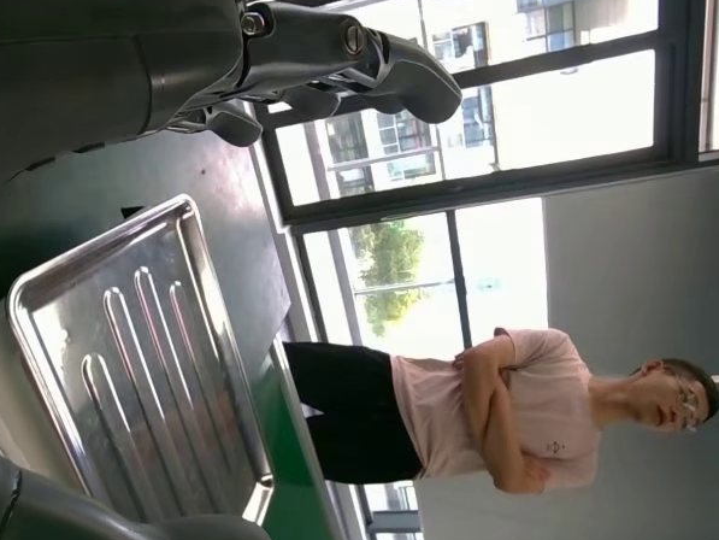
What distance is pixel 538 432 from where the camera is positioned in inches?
58.38

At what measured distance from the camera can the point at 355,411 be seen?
1598mm

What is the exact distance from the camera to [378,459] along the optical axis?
156.8cm

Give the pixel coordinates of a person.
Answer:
(487, 422)

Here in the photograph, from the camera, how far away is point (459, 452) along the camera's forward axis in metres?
1.540

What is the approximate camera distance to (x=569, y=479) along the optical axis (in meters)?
1.503

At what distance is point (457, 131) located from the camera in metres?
3.139
